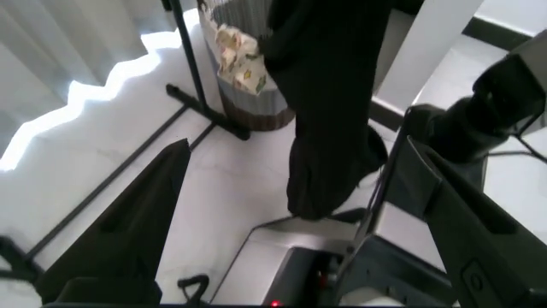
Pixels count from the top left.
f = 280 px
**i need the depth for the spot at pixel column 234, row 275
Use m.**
It's about 0.574 metres away.

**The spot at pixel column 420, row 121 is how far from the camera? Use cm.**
That's 45.4 centimetres.

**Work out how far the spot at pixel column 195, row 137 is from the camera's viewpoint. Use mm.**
Roughly 1035 millimetres.

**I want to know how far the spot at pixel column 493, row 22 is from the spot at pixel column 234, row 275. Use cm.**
roughly 158.7 centimetres

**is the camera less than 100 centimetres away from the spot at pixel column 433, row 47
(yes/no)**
Yes.

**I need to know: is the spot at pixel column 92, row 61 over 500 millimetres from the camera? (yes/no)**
Yes.

